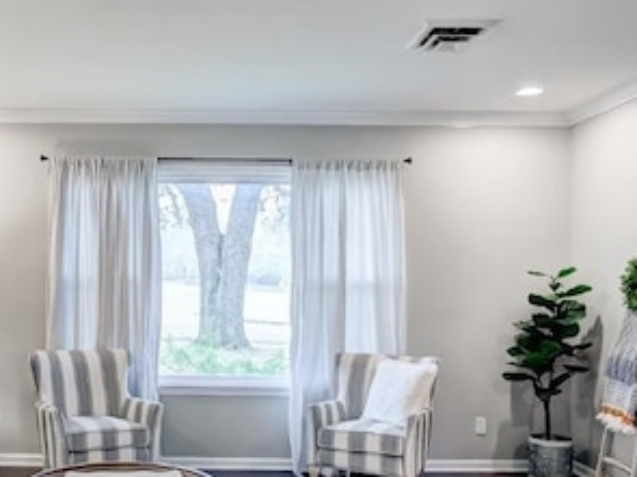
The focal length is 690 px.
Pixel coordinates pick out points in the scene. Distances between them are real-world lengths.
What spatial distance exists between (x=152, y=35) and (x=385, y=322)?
2689 mm

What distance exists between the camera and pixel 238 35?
366 centimetres

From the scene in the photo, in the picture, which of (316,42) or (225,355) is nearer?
(316,42)

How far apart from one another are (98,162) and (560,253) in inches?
138

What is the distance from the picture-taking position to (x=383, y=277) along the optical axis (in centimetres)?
525

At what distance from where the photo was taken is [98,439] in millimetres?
4054

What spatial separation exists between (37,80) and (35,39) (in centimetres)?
75

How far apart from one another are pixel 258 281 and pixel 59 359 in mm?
1625

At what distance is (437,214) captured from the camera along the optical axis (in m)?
5.48

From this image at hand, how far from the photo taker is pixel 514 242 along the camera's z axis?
5562mm

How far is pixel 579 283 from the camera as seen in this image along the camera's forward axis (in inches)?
218

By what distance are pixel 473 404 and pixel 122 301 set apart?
8.93 feet

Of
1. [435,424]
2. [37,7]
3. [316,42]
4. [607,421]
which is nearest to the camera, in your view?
[37,7]

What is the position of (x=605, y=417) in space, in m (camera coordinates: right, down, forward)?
(1.71, 1.11, 4.56)

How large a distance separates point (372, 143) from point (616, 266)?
6.05ft

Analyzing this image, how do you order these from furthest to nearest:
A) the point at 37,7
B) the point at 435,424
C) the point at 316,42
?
the point at 435,424 → the point at 316,42 → the point at 37,7

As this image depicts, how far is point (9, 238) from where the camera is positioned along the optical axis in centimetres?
490

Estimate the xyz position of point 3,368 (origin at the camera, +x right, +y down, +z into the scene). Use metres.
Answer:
(-2.35, 0.96, 4.82)

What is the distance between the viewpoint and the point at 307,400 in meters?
5.06

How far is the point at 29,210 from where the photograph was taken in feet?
16.2

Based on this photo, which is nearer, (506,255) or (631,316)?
(631,316)

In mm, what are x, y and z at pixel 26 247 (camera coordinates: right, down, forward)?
(-2178, 57, 4913)

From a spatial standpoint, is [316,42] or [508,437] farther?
[508,437]
